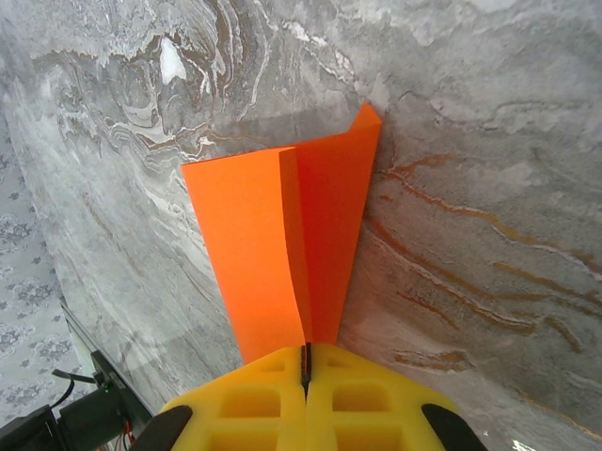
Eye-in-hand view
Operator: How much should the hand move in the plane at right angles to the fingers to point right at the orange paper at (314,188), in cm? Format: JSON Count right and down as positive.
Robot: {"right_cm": 0, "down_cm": -4}
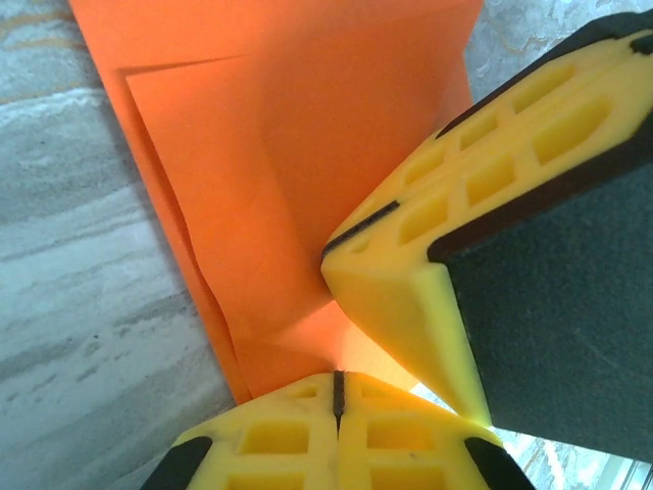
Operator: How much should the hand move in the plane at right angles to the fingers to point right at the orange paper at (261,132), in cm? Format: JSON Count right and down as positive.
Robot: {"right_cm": -2, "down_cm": -6}
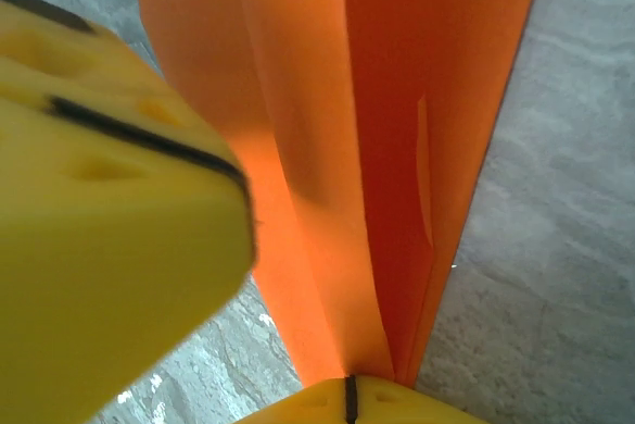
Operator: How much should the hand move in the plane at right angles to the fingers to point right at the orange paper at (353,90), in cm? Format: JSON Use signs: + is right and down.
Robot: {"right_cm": 0, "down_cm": -6}
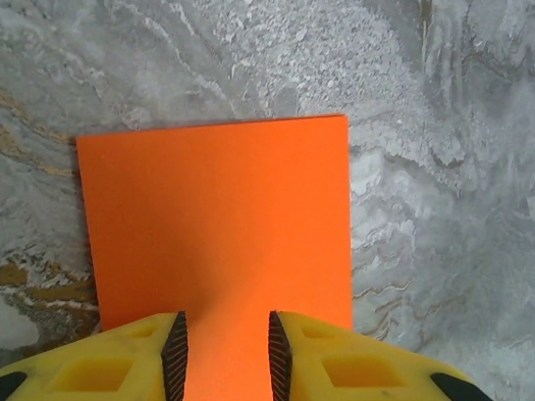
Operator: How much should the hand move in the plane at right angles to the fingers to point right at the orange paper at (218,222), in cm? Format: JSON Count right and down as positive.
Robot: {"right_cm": 0, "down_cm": -2}
